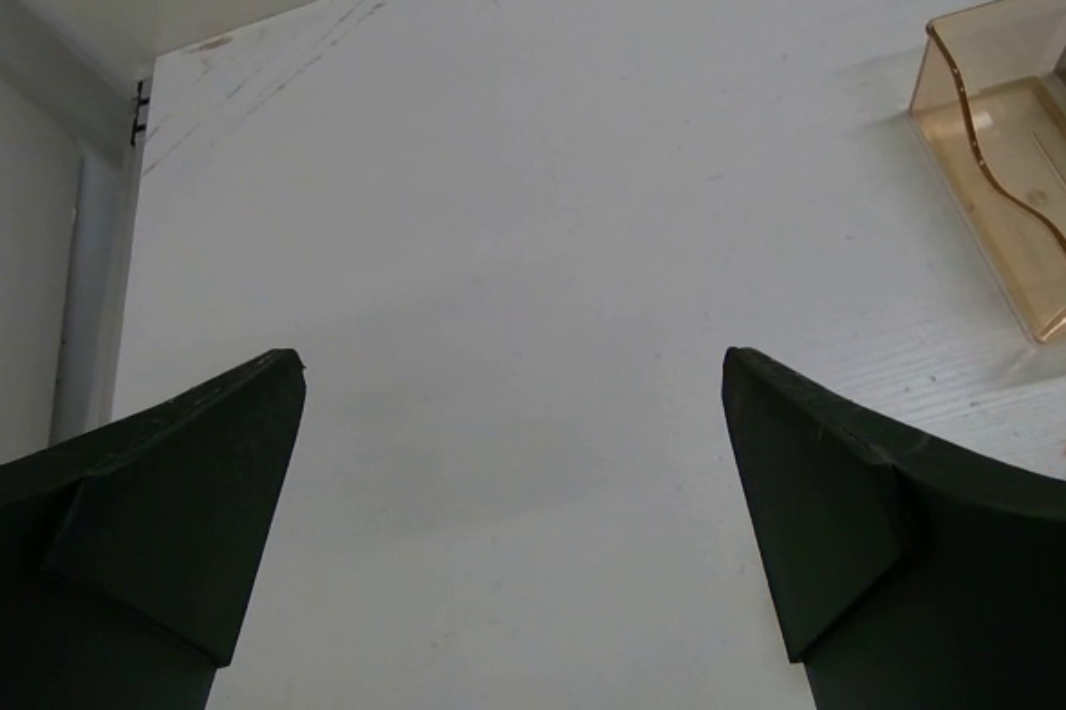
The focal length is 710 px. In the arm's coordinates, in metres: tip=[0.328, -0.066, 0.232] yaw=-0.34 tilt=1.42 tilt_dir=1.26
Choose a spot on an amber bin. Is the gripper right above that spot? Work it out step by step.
Amber bin: pixel (1009, 105)
Where the gripper would land: (631, 544)
Gap right in the image ≈ 0.229 m
Gap up in the image ≈ 0.219 m
Image right, in the arm's axes = (cos(yaw), sin(yaw)) = (cos(-0.34), sin(-0.34)) = (0.943, -0.333)
Image up, in the arm's axes = (-sin(yaw), cos(yaw)) = (0.333, 0.943)
Move = gap right × image right + gap up × image up = 0.229 × (0.943, -0.333) + 0.219 × (0.333, 0.943) = (0.289, 0.130) m
Target = tip + move = (0.328, -0.066) + (0.289, 0.130) = (0.617, 0.064) m
Distance to move = √(0.289² + 0.130²) = 0.317 m
Lined up (within 0.02 m)? 0.317 ≥ 0.02, so no
